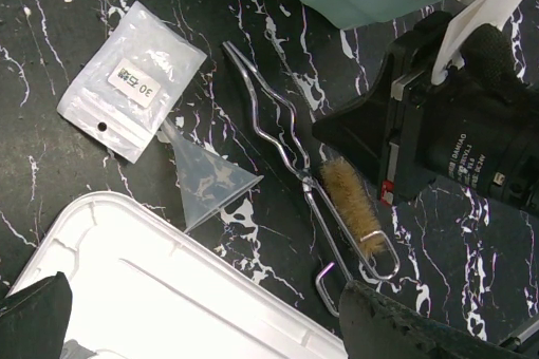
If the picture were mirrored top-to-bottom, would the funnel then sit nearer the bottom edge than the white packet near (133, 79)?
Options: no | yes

no

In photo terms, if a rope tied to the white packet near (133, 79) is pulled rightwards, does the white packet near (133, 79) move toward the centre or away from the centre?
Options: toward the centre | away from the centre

toward the centre

